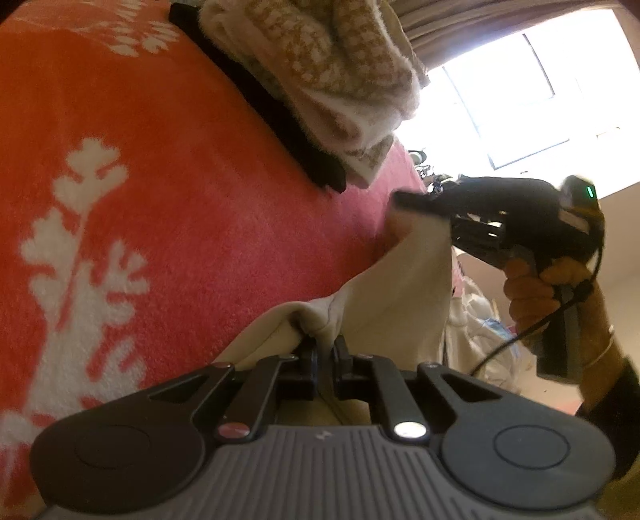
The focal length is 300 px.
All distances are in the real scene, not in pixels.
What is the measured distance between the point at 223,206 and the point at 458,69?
355.7cm

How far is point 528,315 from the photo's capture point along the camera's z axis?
20.9 cm

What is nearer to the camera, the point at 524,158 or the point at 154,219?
the point at 154,219

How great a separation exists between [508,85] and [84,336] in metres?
3.739

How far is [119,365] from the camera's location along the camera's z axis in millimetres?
74

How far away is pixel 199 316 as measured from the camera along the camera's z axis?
0.107 m

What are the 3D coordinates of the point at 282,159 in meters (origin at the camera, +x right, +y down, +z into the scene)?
(-0.029, -0.081, 0.196)

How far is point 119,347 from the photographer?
0.076m

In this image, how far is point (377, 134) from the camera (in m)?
0.200

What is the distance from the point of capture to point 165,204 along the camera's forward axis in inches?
4.26

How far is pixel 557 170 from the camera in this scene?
8.080ft

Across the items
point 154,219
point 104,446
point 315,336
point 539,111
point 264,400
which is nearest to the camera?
point 104,446

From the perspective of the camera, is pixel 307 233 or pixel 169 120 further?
pixel 307 233

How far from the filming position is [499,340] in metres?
0.610

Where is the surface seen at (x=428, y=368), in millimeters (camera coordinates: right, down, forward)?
(35, 31, 91)

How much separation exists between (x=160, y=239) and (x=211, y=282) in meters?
0.028

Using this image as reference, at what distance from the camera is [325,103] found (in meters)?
0.171

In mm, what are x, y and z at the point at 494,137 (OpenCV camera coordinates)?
(1942, -1562, 2712)

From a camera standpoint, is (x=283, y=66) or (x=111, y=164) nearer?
(x=111, y=164)

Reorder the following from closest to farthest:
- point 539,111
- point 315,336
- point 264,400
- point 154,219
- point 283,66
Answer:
1. point 264,400
2. point 154,219
3. point 315,336
4. point 283,66
5. point 539,111

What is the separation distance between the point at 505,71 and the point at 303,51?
11.735 ft

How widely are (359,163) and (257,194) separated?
109 mm

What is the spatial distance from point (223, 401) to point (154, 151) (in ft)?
0.350
